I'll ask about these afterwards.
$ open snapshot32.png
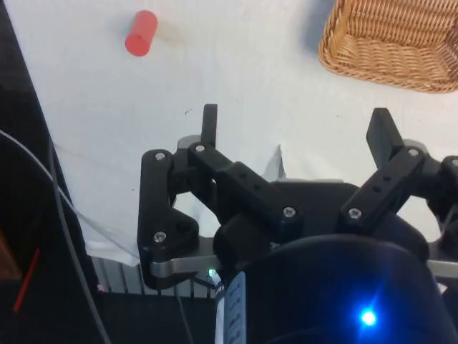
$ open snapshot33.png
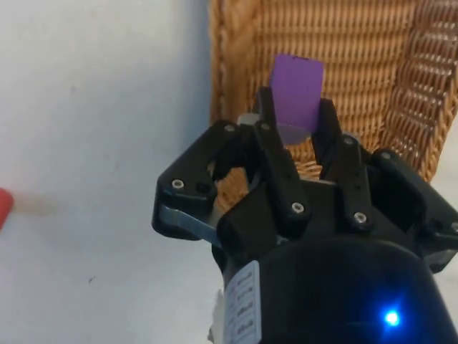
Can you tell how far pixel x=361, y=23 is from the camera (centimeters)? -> 34.4 centimetres
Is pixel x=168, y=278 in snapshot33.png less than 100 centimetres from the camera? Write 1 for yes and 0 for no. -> 1
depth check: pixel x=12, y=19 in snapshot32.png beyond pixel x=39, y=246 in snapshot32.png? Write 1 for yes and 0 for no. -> 0
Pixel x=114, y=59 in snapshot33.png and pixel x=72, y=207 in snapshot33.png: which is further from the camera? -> pixel x=72, y=207 in snapshot33.png
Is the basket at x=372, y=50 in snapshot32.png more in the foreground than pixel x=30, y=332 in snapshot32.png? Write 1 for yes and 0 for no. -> 1
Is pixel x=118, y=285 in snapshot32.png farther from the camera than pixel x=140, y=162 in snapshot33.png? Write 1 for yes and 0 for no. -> 1
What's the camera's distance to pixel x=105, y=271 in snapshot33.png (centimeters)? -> 51.6 centimetres
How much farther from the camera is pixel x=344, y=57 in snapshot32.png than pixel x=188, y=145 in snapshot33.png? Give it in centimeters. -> 11.0 centimetres
